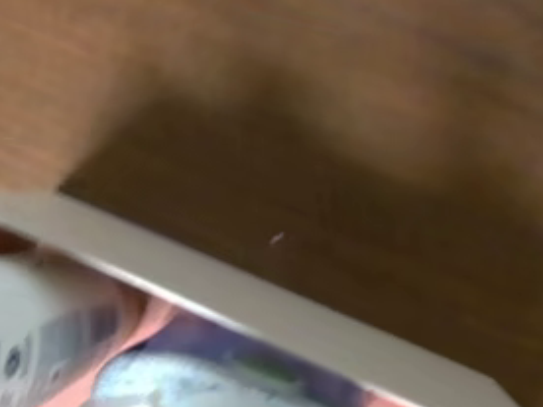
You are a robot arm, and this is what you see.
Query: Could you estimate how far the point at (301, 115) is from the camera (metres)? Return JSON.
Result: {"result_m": 0.257}
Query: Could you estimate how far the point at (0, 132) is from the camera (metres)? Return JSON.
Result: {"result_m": 0.265}
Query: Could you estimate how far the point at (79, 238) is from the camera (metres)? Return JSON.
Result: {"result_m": 0.188}
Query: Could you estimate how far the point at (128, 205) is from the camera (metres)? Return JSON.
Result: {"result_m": 0.262}
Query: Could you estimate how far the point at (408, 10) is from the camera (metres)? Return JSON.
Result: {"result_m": 0.254}
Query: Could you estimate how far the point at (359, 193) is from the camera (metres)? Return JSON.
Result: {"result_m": 0.255}
